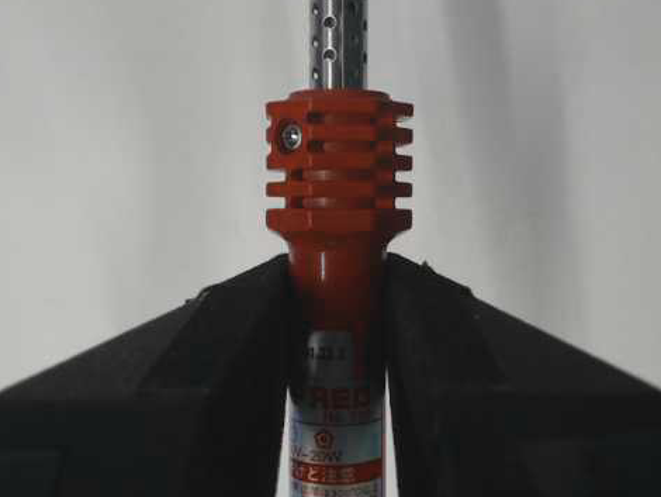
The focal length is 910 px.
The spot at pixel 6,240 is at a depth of 8.5 inches.
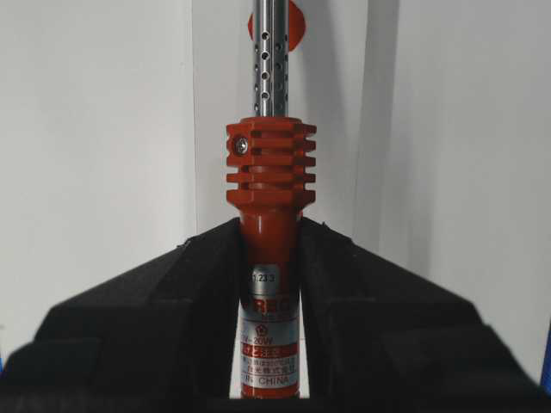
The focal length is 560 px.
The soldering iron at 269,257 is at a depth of 5.8 inches.
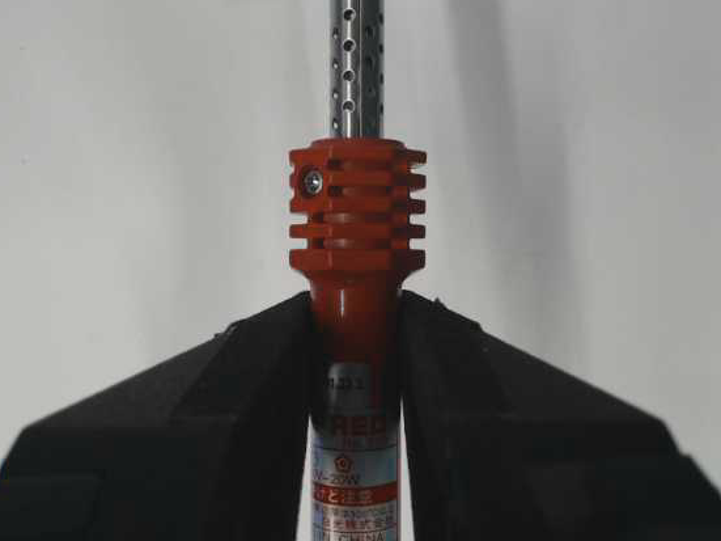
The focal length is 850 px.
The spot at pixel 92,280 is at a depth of 8.5 inches.
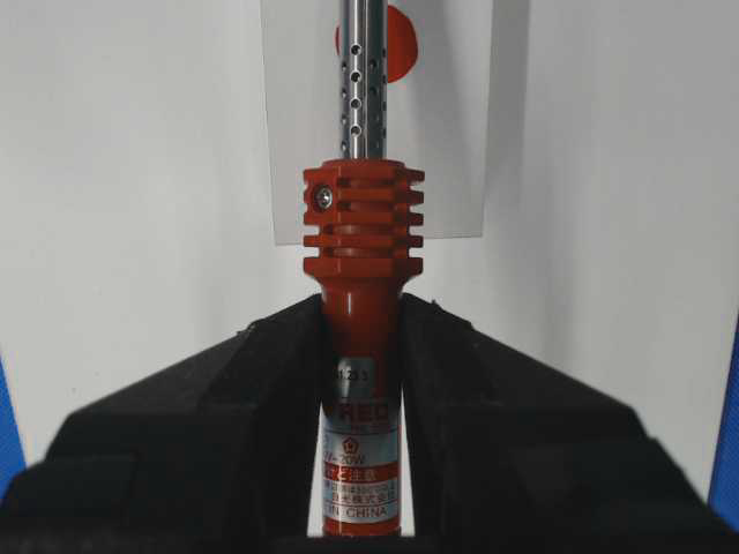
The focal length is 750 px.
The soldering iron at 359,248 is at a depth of 5.7 inches.
